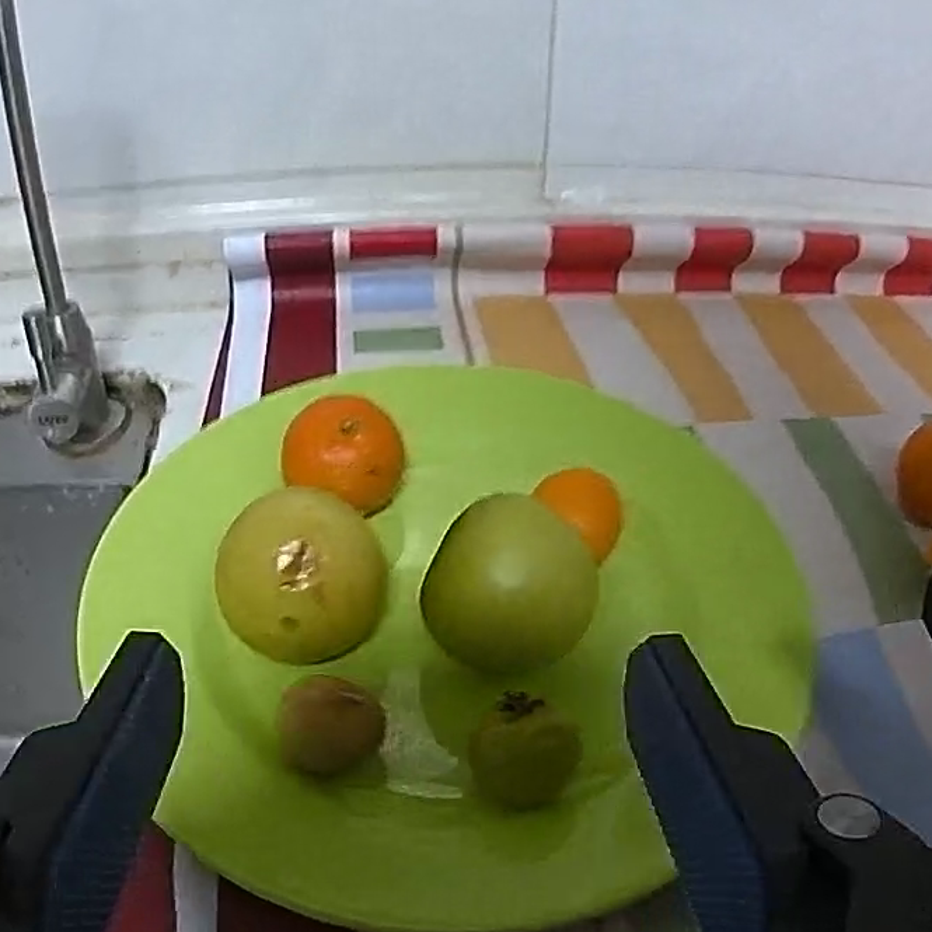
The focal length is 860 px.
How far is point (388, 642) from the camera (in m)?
0.253
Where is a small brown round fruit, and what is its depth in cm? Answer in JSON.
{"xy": [331, 725], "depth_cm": 20.4}
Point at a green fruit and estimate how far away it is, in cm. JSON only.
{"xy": [510, 592], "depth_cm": 21.2}
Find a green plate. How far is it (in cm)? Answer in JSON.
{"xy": [394, 845], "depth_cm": 19.1}
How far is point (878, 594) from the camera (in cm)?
26.5
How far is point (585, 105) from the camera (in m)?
0.392
